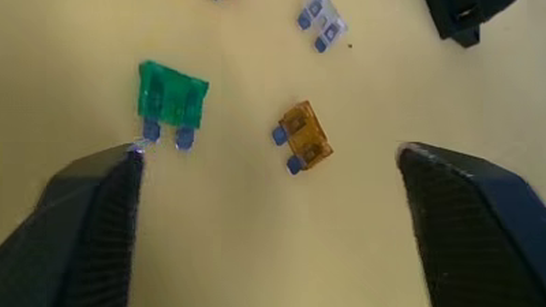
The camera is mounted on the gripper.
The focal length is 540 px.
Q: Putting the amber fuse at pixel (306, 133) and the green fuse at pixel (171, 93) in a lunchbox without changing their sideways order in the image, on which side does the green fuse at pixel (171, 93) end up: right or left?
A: Left.
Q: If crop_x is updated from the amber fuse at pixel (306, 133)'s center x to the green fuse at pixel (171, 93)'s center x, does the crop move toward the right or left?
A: Left.
